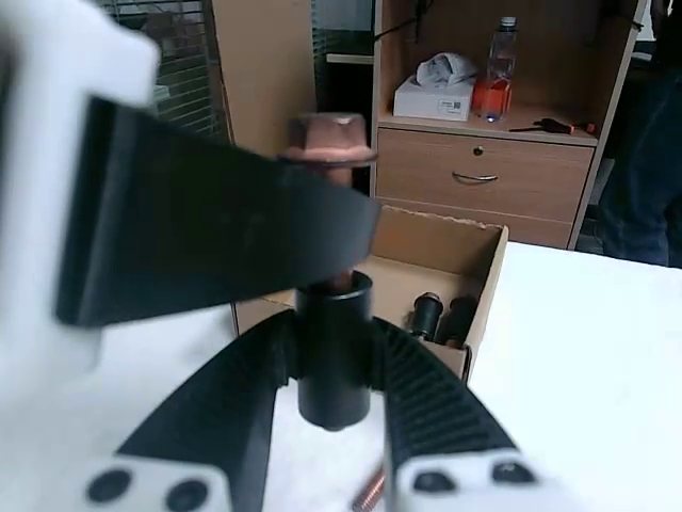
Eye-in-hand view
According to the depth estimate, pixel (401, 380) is 10.6 centimeters from the camera.
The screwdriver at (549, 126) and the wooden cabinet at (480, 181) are 19.3 centimeters apart.
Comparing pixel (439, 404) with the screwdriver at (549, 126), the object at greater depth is the screwdriver at (549, 126).
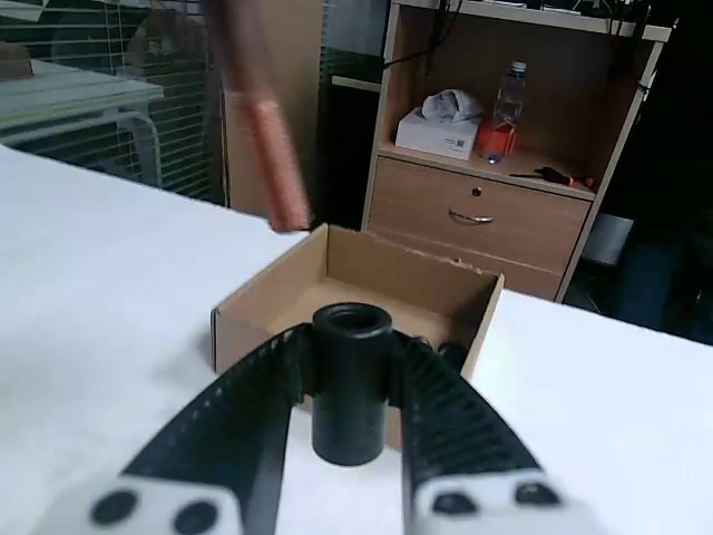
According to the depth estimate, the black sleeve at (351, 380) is 12.3 centimeters from the camera.
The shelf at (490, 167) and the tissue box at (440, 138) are 13.8 centimeters apart.
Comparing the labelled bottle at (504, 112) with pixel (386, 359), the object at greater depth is the labelled bottle at (504, 112).
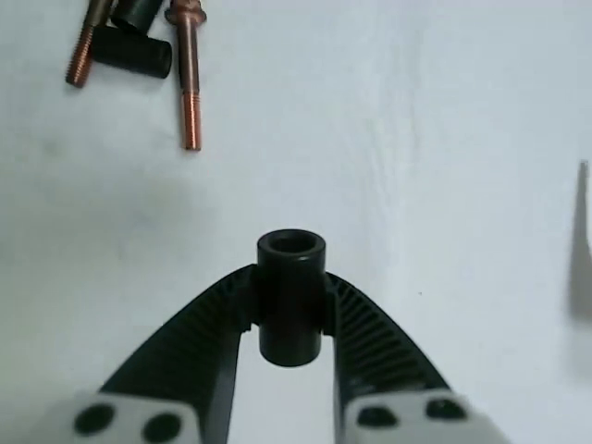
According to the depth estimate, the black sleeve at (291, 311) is 12.6 centimeters from the camera.
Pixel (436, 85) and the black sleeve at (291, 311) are 16.9 centimeters apart.
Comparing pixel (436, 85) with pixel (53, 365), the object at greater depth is pixel (436, 85).
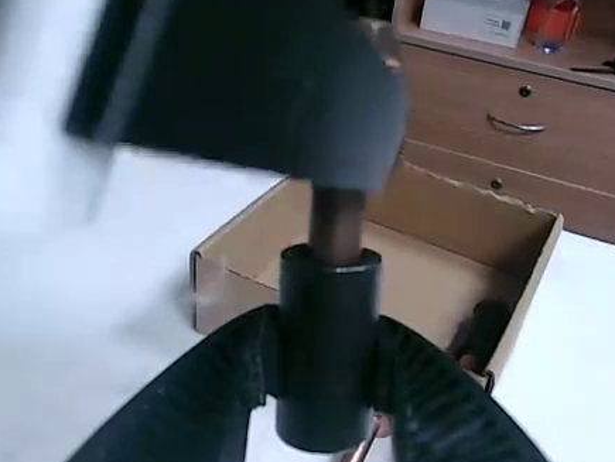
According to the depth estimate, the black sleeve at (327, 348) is 12.5 centimeters from the camera.
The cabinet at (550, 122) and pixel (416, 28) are 30.0 centimeters apart.
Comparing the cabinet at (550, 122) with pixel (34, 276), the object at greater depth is the cabinet at (550, 122).
